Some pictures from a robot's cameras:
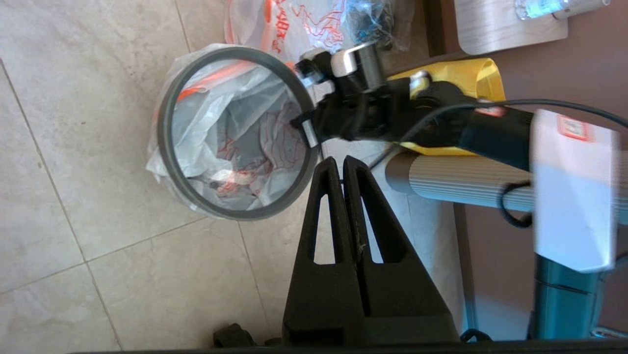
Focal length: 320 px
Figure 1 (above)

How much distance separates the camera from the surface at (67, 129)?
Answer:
58.1cm.
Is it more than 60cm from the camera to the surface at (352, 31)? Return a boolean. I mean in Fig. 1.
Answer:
True
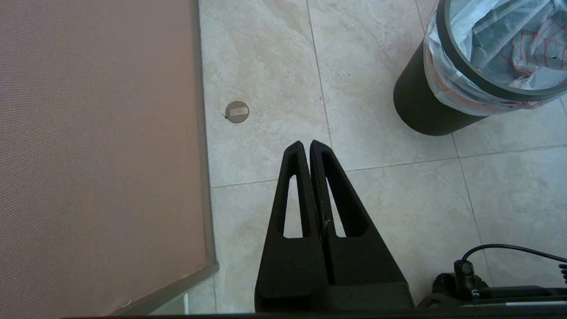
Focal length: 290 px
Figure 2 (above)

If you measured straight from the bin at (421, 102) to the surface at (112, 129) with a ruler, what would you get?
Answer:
56.8cm.
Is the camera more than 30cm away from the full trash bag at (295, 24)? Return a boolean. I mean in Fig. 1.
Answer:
True
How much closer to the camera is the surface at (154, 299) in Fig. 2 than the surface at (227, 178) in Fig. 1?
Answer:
16.1cm.
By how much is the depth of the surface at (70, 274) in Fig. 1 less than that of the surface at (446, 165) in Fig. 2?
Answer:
9.4cm.
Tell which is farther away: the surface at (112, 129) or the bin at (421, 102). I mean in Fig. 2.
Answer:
The bin at (421, 102).
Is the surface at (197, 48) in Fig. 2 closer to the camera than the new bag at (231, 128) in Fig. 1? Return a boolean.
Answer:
False
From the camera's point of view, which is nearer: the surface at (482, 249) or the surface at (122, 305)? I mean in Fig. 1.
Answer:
The surface at (122, 305).
